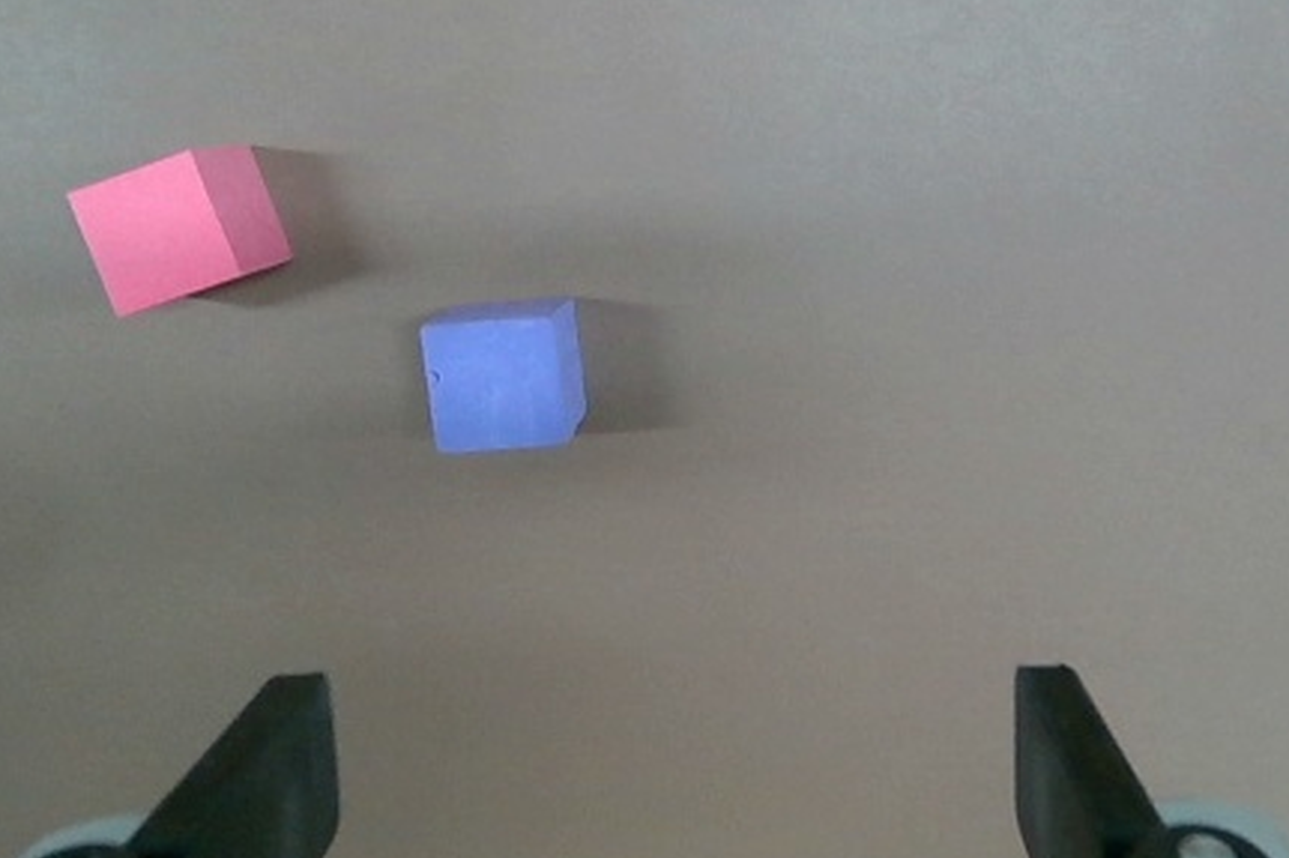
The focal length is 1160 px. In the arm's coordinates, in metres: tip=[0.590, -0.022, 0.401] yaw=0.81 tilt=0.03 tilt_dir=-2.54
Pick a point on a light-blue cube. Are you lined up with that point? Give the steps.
Light-blue cube: at (503, 360)
Going straight down, the gripper lands at: (751, 295)
Error right in the image: about -0.107 m
Error up in the image: about -0.019 m
Image right, in the arm's axes = (cos(yaw), sin(yaw)) = (cos(0.81), sin(0.81)) = (0.689, 0.724)
Image up, in the arm's axes = (-sin(yaw), cos(yaw)) = (-0.724, 0.689)
Move = error right * image right + error up * image up = -0.107 * (0.689, 0.724) + (-0.019) * (-0.724, 0.689) = (-0.060, -0.091) m
Goal = tip + move = (0.590, -0.022) + (-0.060, -0.091) = (0.530, -0.113) m
Length of the move = sqrt((-0.060)^2 + (-0.091)^2) = 0.109 m
Lined up (within 0.02 m)? 0.109 >= 0.02, so no
